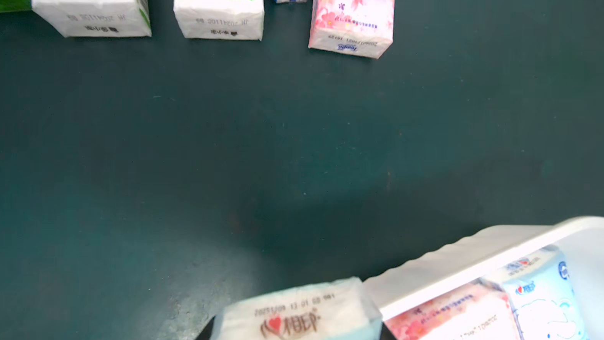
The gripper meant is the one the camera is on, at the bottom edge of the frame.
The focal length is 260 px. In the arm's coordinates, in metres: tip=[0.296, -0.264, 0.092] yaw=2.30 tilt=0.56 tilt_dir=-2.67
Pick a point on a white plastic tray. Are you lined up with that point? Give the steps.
White plastic tray: at (602, 245)
Going straight down, the gripper lands at: (297, 333)
Offset right in the picture ≈ 0.182 m
Offset up in the picture ≈ 0.022 m
Picture right, in the arm's axes = (cos(yaw), sin(yaw)) = (cos(2.30), sin(2.30)) = (-0.666, 0.746)
Picture up, in the arm's axes = (-sin(yaw), cos(yaw)) = (-0.746, -0.666)
Move = offset right × picture right + offset up × picture up = 0.182 × (-0.666, 0.746) + 0.022 × (-0.746, -0.666) = (-0.138, 0.121) m
Target = tip + move = (0.296, -0.264) + (-0.138, 0.121) = (0.158, -0.143) m
Distance to move = √((-0.138)² + 0.121²) = 0.184 m
Lined up (within 0.02 m)? 0.184 ≥ 0.02, so no
